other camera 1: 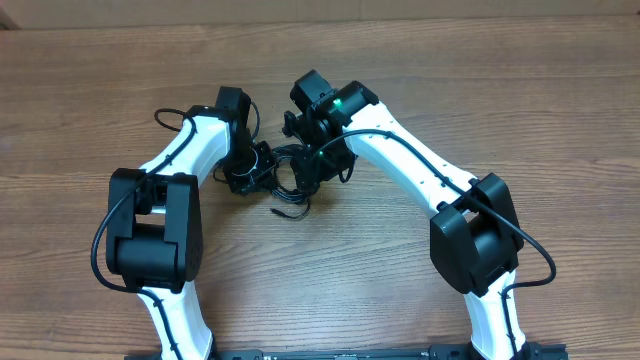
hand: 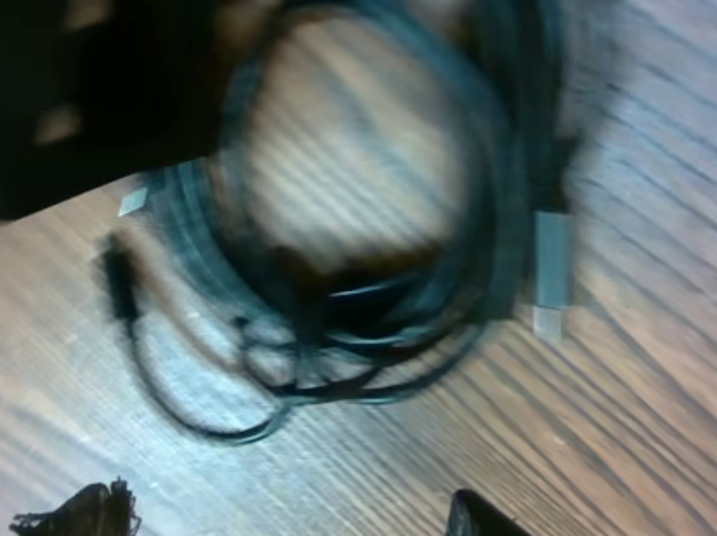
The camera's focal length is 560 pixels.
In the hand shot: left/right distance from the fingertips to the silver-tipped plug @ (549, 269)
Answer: right by 7.0 centimeters
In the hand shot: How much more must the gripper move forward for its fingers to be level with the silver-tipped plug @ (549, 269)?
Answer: about 7.3 centimeters
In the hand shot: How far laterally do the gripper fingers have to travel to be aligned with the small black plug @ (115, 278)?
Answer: left by 6.1 centimeters
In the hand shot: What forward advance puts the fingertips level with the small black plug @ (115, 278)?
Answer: about 10.8 centimeters
